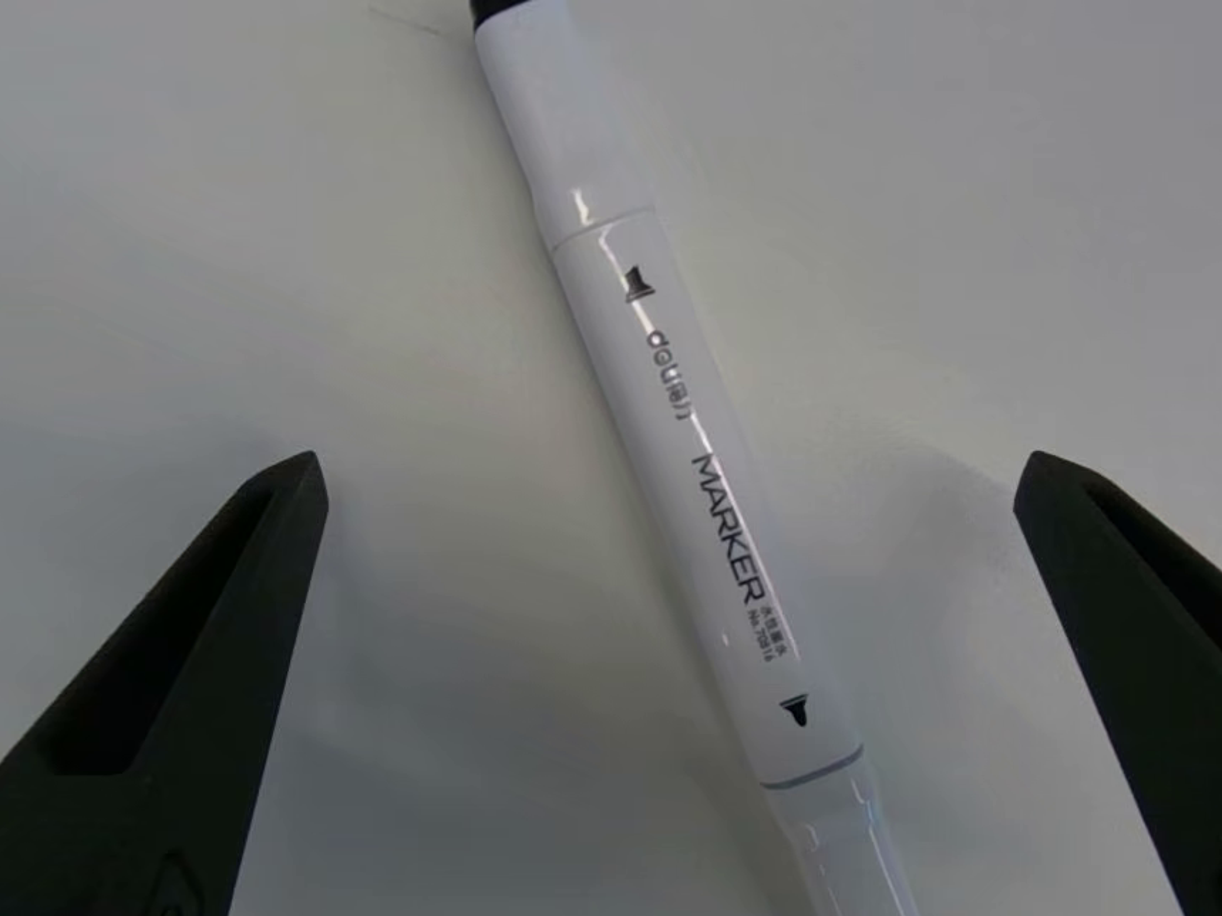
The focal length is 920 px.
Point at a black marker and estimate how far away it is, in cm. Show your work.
Location: (686, 470)
Opposite edges: (650, 514), (757, 474)
Apparent span = √((757 - 650)² + (514 - 474)²) = 114 px
Real span ≈ 1.6 cm
Distance from the camera = focal length · real span / apparent span = 920 · 1.6 / 114 = 12.9 cm
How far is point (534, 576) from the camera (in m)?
0.139
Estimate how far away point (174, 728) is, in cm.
7.6
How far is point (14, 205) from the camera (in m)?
0.133
